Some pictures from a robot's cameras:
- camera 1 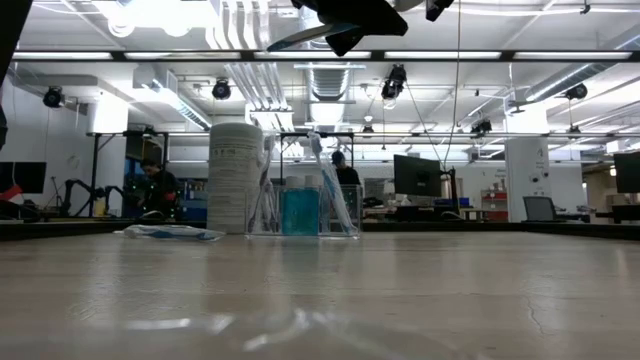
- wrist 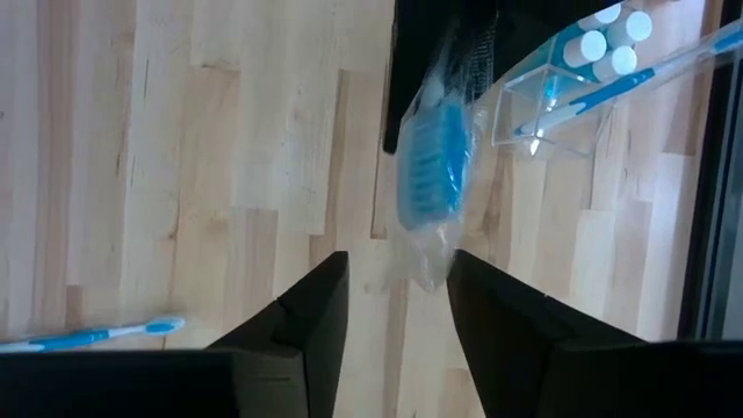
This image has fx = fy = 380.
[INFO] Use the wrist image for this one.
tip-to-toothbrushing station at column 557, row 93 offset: 15.3 cm to the right; 3.2 cm up; 24.6 cm forward
